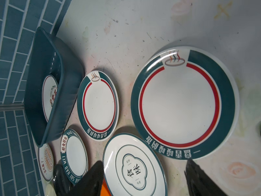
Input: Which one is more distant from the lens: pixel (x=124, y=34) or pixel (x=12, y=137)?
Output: pixel (x=12, y=137)
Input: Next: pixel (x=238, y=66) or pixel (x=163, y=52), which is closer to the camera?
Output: pixel (x=238, y=66)
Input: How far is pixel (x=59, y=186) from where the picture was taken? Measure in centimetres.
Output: 48.8 centimetres
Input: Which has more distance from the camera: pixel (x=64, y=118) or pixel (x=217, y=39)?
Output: pixel (x=64, y=118)
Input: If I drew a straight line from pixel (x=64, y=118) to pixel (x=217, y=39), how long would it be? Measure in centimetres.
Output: 48.0 centimetres
